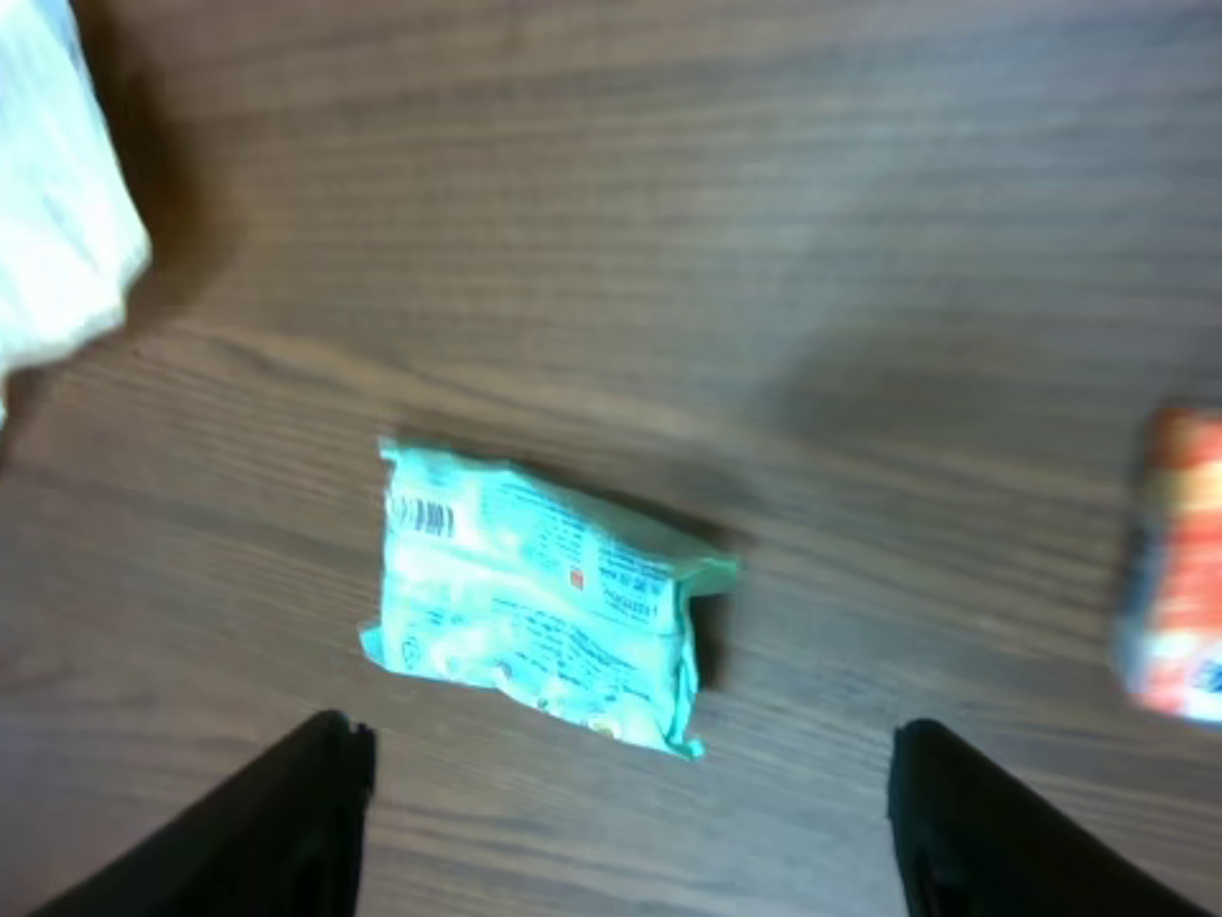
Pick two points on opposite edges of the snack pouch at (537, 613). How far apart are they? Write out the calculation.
Actual span ~ 7.0 cm
Edges: (512, 697), (574, 492)
Span in pixels = sqrt((574 - 512)**2 + (697 - 492)**2) = 214 px
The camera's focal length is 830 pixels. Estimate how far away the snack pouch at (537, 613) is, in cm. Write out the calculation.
Distance = focal length * actual span / span in pixels = 830 * 7.0 / 214 = 27.1 cm
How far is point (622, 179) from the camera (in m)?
0.240
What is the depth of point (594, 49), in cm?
23.4
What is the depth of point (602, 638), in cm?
24.2
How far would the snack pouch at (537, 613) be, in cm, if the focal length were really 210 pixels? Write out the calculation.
Distance = focal length * actual span / span in pixels = 210 * 7.0 / 214 = 6.9 cm
